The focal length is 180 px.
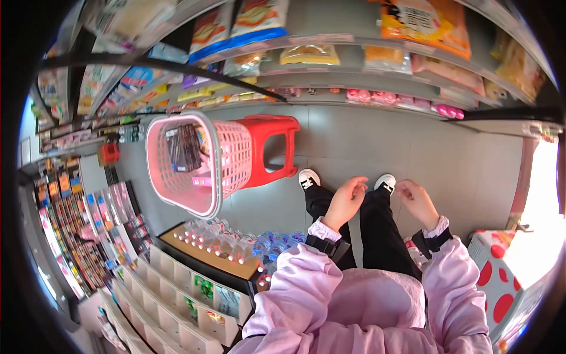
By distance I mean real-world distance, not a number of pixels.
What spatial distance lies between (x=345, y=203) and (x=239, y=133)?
1.290ft

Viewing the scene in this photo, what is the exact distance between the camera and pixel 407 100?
66.6cm

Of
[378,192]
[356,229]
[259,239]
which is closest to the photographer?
[356,229]

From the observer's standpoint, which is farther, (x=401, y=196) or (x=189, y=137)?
(x=189, y=137)

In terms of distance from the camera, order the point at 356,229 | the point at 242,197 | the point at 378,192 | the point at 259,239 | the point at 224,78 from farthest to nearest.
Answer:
the point at 242,197 > the point at 259,239 > the point at 378,192 > the point at 356,229 > the point at 224,78

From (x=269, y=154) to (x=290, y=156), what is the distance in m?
0.29

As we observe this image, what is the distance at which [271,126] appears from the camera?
810 millimetres

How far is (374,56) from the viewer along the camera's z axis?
346mm

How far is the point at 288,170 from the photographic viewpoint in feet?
3.31

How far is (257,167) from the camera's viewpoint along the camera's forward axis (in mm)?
739

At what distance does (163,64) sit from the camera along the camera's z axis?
31.0 cm

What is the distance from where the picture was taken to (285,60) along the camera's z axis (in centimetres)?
43.0

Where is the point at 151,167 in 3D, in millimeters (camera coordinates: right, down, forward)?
(-556, -23, 545)

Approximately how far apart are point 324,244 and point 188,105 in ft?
3.76

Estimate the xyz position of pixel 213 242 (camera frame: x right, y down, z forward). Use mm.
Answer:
(-599, 517, 1188)

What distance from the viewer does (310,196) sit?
0.98m

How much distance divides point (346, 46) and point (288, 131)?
59.9cm

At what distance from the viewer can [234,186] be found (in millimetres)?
553

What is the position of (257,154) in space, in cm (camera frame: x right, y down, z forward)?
(-14.6, -7.8, 72.5)

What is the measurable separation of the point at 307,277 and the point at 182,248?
54.27 inches

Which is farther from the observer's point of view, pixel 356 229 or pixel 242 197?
pixel 242 197

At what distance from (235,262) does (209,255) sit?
243 mm

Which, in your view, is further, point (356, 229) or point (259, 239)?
point (259, 239)
